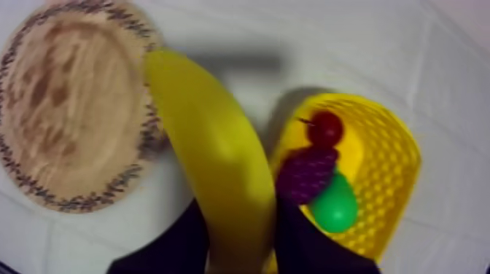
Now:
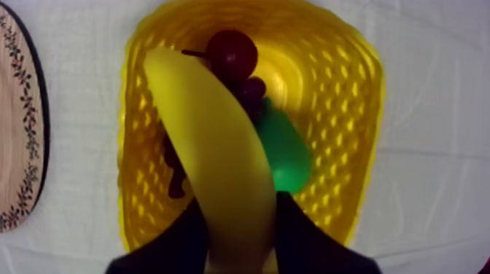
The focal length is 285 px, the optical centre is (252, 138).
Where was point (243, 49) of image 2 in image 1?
[335, 128]
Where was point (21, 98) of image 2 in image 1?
[147, 105]
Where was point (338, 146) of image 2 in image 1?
[379, 204]
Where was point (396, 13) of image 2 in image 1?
[427, 120]
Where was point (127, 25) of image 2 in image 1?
[255, 82]
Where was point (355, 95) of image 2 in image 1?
[398, 174]
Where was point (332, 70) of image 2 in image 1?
[385, 154]
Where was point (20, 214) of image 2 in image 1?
[100, 201]
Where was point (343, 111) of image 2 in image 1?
[387, 182]
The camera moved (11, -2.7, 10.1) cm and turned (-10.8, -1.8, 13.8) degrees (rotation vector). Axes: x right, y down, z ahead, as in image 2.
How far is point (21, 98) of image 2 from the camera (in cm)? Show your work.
Same point in image 1: (147, 105)
Lens distortion: too large to triangulate
Depth ≈ 22.1 cm
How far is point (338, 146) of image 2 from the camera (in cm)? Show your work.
Same point in image 1: (379, 204)
Lens distortion: too large to triangulate
Depth ≈ 23.7 cm
